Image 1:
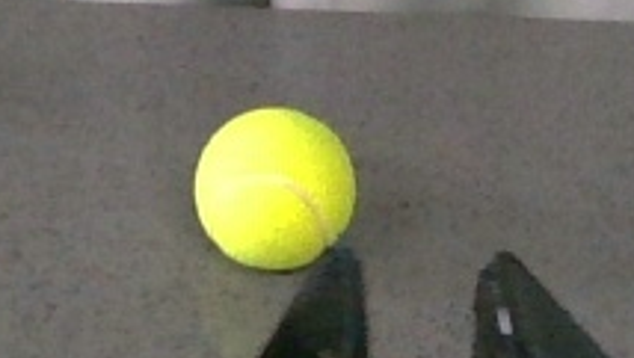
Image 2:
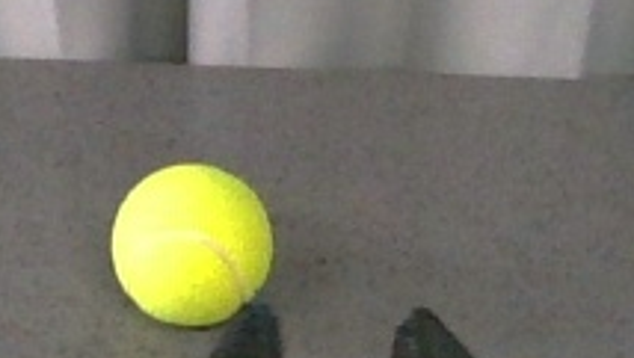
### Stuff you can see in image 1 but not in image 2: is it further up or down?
down

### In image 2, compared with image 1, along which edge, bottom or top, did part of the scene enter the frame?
top

